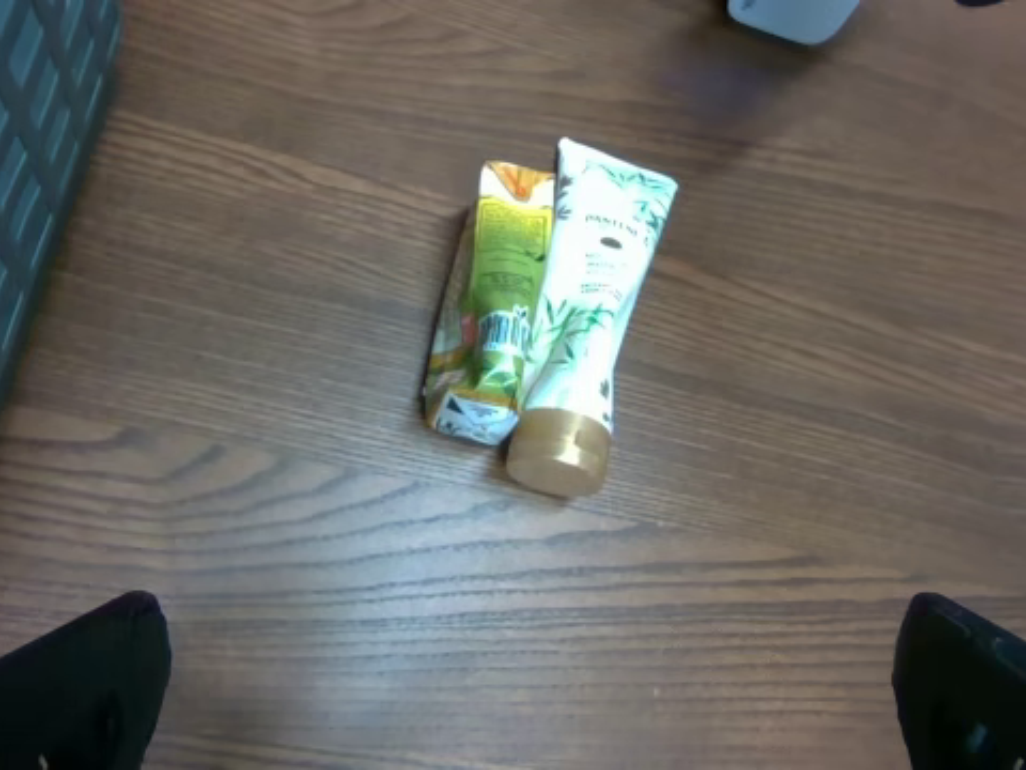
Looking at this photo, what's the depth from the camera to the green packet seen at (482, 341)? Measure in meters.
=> 0.311
